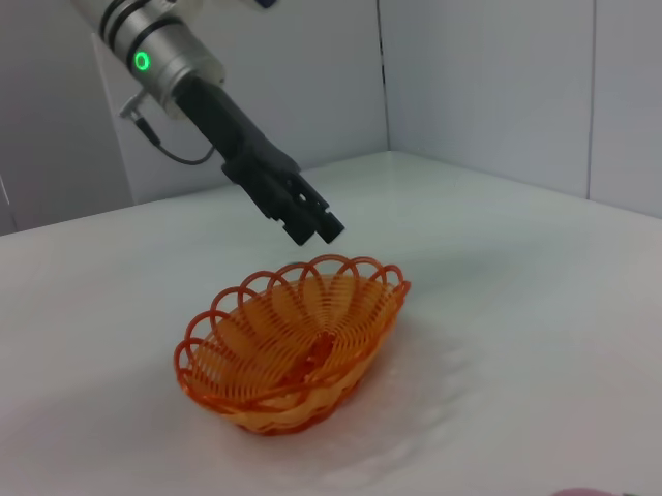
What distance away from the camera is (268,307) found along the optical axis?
1.337ft

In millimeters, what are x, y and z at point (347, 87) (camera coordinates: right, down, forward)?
(14, -239, 923)

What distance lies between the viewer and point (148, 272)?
23.41 inches

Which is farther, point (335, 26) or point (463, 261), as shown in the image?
point (335, 26)

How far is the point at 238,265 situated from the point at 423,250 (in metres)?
0.17

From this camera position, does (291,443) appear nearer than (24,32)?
Yes

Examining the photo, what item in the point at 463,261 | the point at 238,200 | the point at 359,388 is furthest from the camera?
the point at 238,200

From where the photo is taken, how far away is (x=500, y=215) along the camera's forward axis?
0.64 m

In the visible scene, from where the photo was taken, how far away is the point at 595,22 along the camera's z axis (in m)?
0.59

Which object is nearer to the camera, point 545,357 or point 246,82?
point 545,357

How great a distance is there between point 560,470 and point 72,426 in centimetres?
27.1

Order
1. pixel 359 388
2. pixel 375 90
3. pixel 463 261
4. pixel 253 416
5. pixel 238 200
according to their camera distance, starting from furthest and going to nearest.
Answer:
pixel 375 90 → pixel 238 200 → pixel 463 261 → pixel 359 388 → pixel 253 416

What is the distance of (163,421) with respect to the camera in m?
0.37

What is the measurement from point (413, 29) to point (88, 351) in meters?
0.61

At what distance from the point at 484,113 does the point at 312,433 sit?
53.2 cm

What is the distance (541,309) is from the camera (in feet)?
1.45

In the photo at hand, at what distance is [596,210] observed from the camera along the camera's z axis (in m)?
0.62

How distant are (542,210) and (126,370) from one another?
42.5 centimetres

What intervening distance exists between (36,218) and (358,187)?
1.777 feet

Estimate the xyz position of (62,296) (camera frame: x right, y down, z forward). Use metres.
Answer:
(-0.246, 0.042, 0.565)

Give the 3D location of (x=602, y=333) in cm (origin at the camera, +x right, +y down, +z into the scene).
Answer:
(16.9, 5.4, 40.4)

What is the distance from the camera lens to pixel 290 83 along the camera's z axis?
0.88 metres

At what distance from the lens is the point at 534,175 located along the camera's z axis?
71.3 cm
